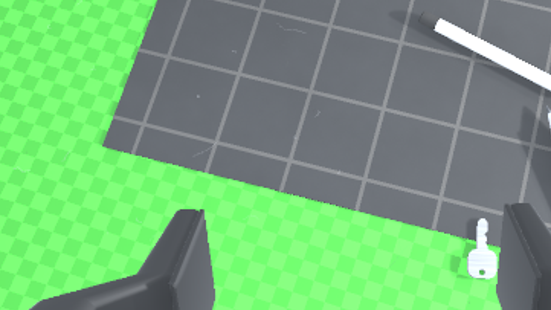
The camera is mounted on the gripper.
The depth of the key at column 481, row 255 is 421 millimeters.
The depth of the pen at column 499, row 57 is 456 millimeters.
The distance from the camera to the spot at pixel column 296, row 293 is 432 millimeters.
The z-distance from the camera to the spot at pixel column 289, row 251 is 442 millimeters.
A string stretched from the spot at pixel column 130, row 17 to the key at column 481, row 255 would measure 304 millimeters.
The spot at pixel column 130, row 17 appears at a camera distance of 509 millimeters.
